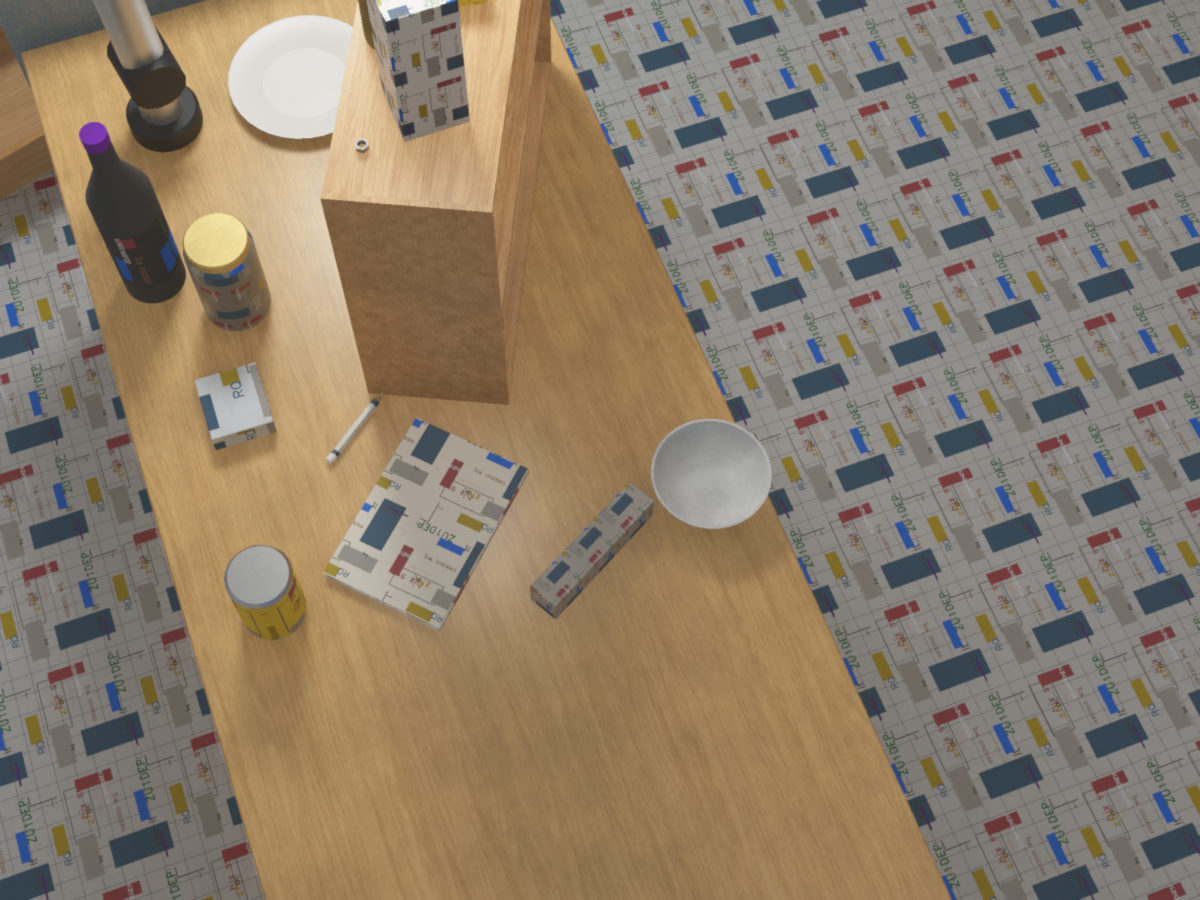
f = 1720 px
Give me the depth of the plate @ (291, 75).
Answer: 7.4 feet
Need depth of the box @ (592, 550) from the camera.
Answer: 6.4 feet
From the camera, how far is the pencil @ (353, 429)?
Answer: 6.7 feet
how far the box @ (592, 550) from the bowl @ (711, 473)
Answer: 0.6 feet
